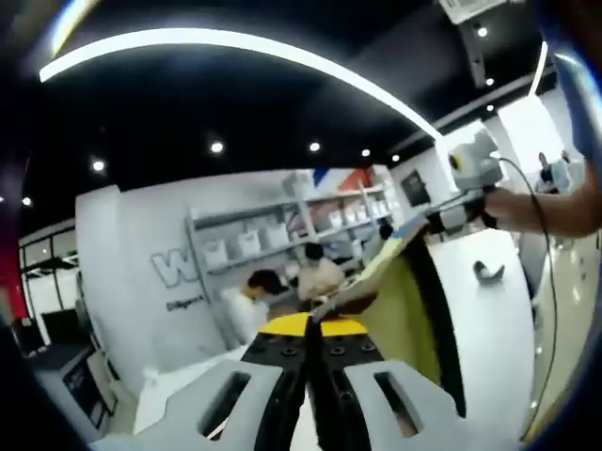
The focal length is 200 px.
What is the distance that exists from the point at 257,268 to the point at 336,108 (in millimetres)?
2744

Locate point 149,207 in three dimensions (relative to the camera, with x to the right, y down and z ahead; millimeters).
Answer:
(-2120, -261, 2085)

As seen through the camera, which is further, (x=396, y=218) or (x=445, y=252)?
(x=396, y=218)

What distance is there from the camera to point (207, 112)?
1979mm

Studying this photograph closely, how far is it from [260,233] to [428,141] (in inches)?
191.22

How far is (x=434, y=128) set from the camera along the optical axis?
11.071ft

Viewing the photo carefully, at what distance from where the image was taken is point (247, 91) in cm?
194.9

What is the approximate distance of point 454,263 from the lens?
3.339ft

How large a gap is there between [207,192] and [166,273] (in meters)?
1.319

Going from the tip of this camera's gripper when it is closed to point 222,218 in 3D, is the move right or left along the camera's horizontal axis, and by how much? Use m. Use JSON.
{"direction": "left", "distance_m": 1.036}

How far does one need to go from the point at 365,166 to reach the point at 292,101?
10.619ft

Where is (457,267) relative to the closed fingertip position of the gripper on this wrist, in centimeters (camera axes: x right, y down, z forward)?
(92.6, 19.8, 81.2)

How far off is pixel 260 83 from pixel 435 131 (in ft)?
12.651

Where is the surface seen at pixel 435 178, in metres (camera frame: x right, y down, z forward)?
(3.476, -1.291, 4.390)

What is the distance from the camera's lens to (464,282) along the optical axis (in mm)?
725

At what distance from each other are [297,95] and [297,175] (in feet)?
4.004

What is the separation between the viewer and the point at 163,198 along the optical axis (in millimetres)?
2240

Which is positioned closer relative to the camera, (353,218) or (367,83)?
(367,83)

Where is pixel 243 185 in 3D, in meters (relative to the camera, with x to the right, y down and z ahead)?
(-0.998, -0.654, 3.044)

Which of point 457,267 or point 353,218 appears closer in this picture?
point 457,267

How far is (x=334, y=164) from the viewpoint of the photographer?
4.431 meters

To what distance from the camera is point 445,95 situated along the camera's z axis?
2595 mm

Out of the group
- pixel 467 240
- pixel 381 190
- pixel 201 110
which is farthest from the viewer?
pixel 381 190

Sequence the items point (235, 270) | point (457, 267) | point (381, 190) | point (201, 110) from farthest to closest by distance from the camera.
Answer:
point (381, 190) → point (235, 270) → point (201, 110) → point (457, 267)

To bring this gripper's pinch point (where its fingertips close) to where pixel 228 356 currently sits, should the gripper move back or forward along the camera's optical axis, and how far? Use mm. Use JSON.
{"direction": "forward", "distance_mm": 696}

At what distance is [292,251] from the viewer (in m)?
3.237

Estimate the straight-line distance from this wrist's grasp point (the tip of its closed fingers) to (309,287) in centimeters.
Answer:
205.7
